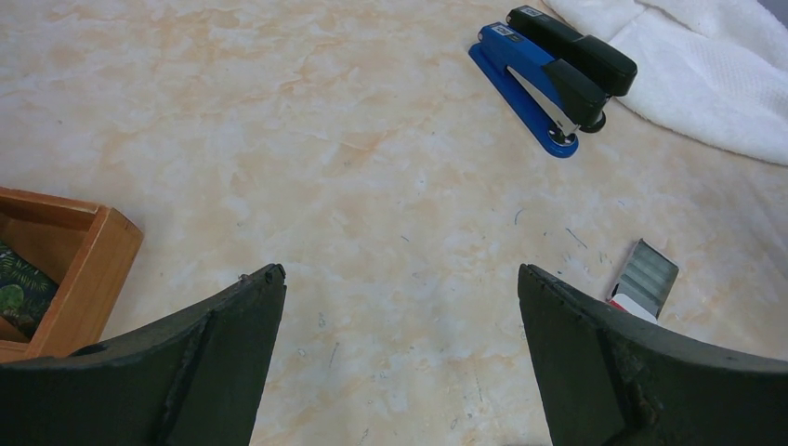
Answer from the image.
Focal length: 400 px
Does reaching the blue stapler at [557, 72] mean moving the hand left or right?
A) left B) right
Answer:
B) right
How far does the hand need to go straight ahead to be even with the blue stapler at [557, 72]?
A) 47 cm B) 25 cm
Answer:
B) 25 cm
